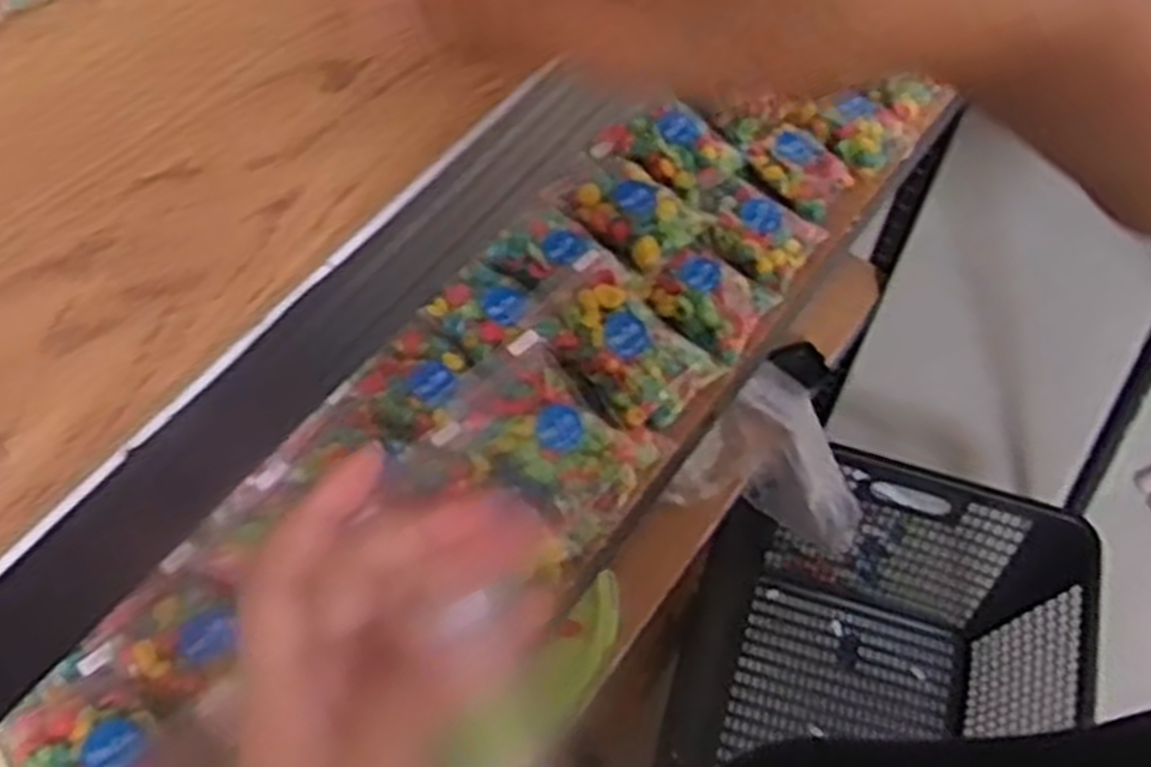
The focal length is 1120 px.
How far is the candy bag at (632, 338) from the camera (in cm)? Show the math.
Opposite edges: (551, 282), (688, 404)
Actual span ≈ 11.7 cm
Span in pixels = √((688 - 551)² + (404 - 282)²) = 183 px
Depth = focal length · actual span / span in pixels = 1120 · 11.7 / 183 = 71.6 cm
